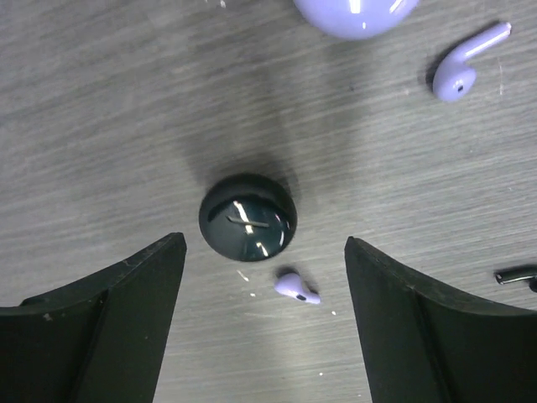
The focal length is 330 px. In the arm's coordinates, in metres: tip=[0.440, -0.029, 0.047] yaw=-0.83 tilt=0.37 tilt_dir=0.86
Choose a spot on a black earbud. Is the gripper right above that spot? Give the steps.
Black earbud: at (521, 273)
Where the gripper would land: (264, 229)
Offset right in the picture ≈ 0.147 m
Offset up in the picture ≈ -0.037 m
Picture right, in the arm's axes = (cos(yaw), sin(yaw)) = (cos(-0.83), sin(-0.83)) = (0.675, -0.738)
Picture up, in the arm's axes = (-sin(yaw), cos(yaw)) = (0.738, 0.675)
Move = offset right * picture right + offset up * picture up = 0.147 * (0.675, -0.738) + (-0.037) * (0.738, 0.675) = (0.072, -0.133) m
Target = tip + move = (0.440, -0.029) + (0.072, -0.133) = (0.512, -0.162) m
Length of the move = sqrt(0.072^2 + (-0.133)^2) = 0.151 m
Lined up (within 0.02 m)? 0.151 >= 0.02, so no
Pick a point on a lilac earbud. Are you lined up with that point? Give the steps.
Lilac earbud: at (454, 80)
Where the gripper would land: (264, 229)
Offset right in the picture ≈ 0.072 m
Offset up in the picture ≈ 0.068 m
Picture right, in the arm's axes = (cos(yaw), sin(yaw)) = (cos(-0.83), sin(-0.83)) = (0.675, -0.738)
Picture up, in the arm's axes = (-sin(yaw), cos(yaw)) = (0.738, 0.675)
Move = offset right * picture right + offset up * picture up = 0.072 * (0.675, -0.738) + 0.068 * (0.738, 0.675) = (0.099, -0.007) m
Target = tip + move = (0.440, -0.029) + (0.099, -0.007) = (0.539, -0.036) m
Length of the move = sqrt(0.099^2 + (-0.007)^2) = 0.099 m
Lined up (within 0.02 m)? 0.099 >= 0.02, so no
